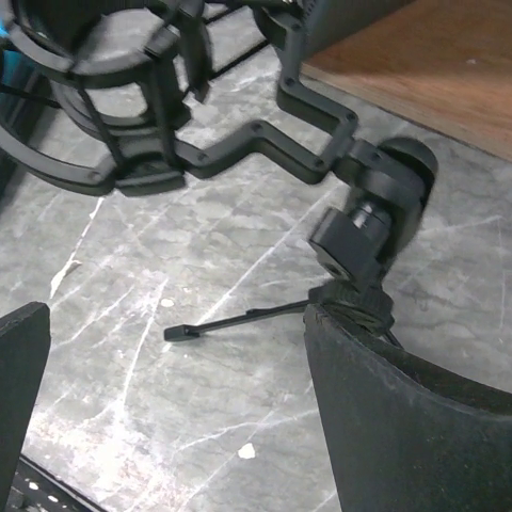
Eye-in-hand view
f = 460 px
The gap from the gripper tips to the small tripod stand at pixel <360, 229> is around three inches.
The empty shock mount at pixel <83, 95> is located three inches from the end effector's fingertips.
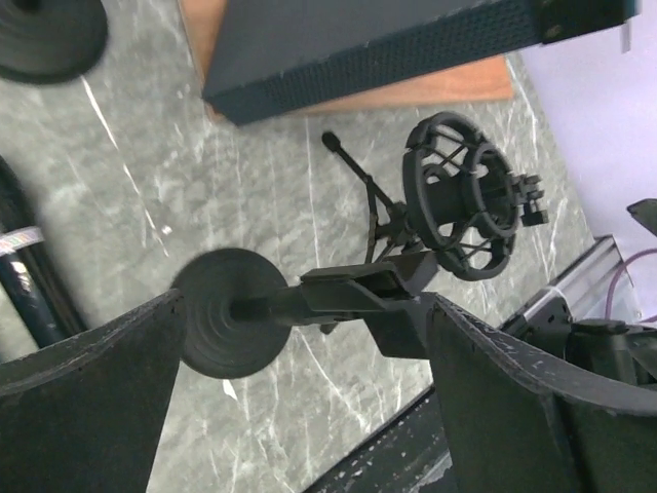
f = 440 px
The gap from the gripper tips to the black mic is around nine inches.
